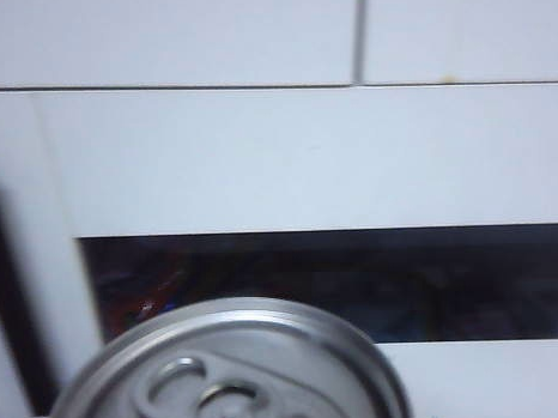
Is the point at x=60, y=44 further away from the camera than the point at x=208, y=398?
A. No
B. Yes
B. Yes
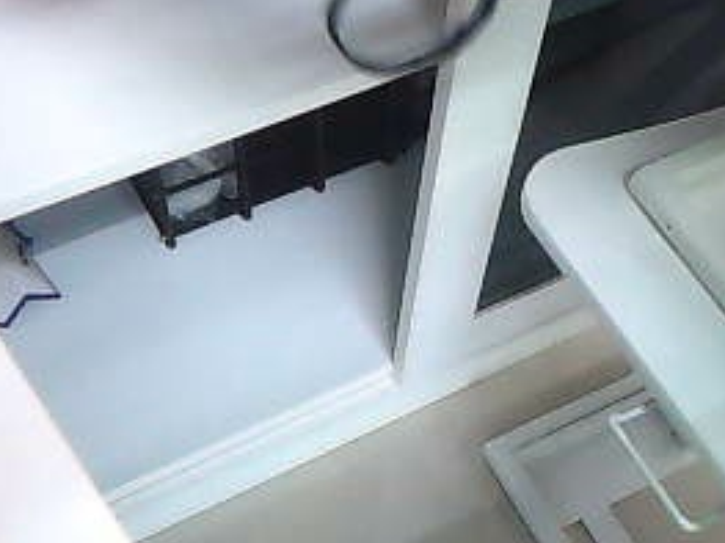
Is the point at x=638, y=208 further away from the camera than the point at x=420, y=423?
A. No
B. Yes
A. No
